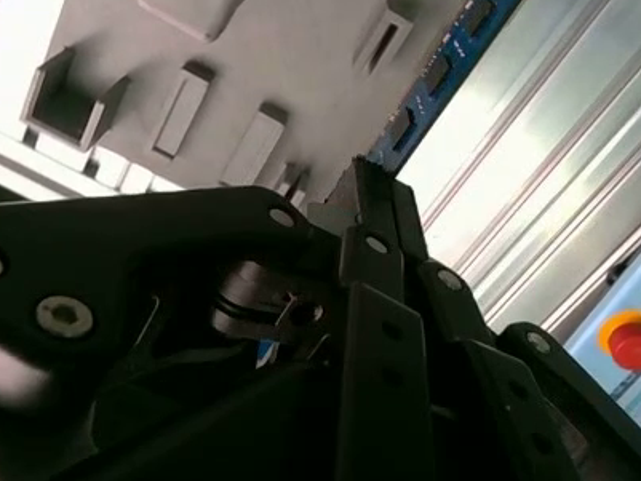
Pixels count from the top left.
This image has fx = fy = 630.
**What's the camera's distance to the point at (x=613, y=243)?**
approx. 402 millimeters

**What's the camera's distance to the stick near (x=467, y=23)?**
approx. 171 millimeters

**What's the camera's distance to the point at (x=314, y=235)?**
approx. 120 millimeters

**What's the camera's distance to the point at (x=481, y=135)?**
approx. 370 millimeters

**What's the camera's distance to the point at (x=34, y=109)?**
approx. 336 millimeters

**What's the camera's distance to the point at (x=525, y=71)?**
approx. 349 millimeters

